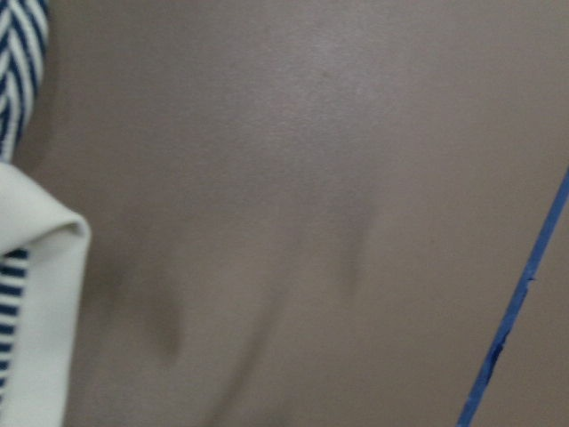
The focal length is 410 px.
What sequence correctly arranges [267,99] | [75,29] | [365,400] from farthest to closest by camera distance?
[365,400]
[267,99]
[75,29]

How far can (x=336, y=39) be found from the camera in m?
0.200

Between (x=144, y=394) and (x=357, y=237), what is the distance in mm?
120

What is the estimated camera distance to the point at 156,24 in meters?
0.169

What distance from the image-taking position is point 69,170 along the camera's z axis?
0.159m

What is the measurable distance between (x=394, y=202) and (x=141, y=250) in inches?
4.98

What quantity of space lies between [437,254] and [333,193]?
0.238 feet

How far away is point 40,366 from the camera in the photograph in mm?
147

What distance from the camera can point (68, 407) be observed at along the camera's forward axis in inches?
6.35

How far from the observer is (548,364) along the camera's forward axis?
259 millimetres

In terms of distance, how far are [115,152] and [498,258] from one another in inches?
8.45

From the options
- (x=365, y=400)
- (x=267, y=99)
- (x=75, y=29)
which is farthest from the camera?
(x=365, y=400)

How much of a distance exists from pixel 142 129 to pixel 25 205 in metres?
0.053

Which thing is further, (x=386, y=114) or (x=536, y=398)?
(x=536, y=398)

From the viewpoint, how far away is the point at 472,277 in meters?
0.235

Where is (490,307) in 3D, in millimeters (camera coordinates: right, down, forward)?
(120, 56, 241)

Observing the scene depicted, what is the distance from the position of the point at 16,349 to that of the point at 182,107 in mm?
110

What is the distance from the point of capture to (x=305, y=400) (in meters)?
0.199

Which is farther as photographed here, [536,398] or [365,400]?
[536,398]

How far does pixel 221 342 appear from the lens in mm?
183

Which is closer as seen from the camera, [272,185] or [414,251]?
[272,185]

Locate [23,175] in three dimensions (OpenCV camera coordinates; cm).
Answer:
(-9.0, -1.3, 14.1)

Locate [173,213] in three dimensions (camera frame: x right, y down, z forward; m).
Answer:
(-0.047, 0.000, 0.174)
